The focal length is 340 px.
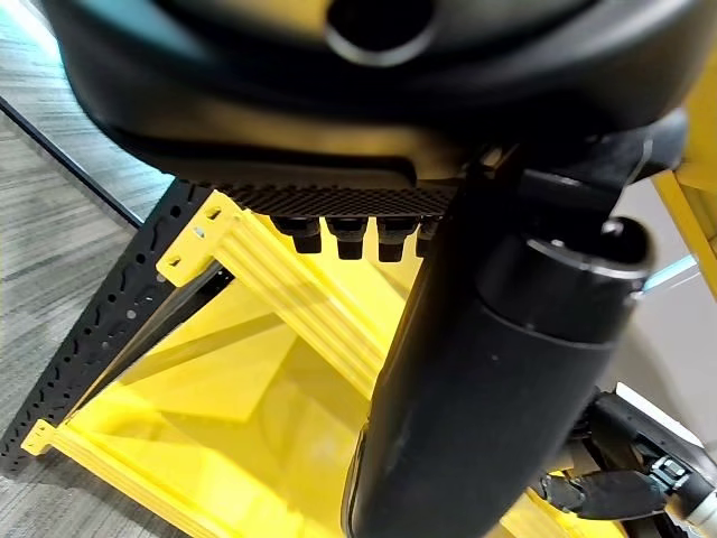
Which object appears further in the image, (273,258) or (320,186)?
(273,258)

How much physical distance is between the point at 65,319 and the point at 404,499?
3.033 feet

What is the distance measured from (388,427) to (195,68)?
0.078 m

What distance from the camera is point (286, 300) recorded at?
29.5cm

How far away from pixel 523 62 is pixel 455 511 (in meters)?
0.094

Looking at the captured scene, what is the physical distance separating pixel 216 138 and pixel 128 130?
0.52 inches

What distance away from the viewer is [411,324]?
0.254ft

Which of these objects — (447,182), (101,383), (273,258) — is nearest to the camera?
(447,182)

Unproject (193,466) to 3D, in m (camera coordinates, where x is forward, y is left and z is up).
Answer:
(0.519, 0.268, -0.277)

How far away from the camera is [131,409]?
1.698 feet

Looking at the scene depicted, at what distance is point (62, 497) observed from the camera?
507 mm

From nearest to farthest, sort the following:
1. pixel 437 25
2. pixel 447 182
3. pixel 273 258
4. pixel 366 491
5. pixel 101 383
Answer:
pixel 437 25 → pixel 447 182 → pixel 366 491 → pixel 273 258 → pixel 101 383

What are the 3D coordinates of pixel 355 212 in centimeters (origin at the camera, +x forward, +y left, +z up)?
(8.8, 0.4, 1.8)

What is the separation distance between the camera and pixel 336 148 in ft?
0.177

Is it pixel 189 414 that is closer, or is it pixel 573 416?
pixel 573 416

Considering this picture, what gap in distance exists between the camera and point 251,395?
1.944 ft

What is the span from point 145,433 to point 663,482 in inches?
24.58

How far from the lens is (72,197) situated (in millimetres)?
961

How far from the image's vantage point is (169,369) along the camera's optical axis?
21.90 inches

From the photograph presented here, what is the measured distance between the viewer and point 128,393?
526mm

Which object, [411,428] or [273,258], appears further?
[273,258]

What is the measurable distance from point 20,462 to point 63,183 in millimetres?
810

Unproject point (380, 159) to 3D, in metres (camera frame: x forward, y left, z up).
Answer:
(0.056, -0.002, 0.021)
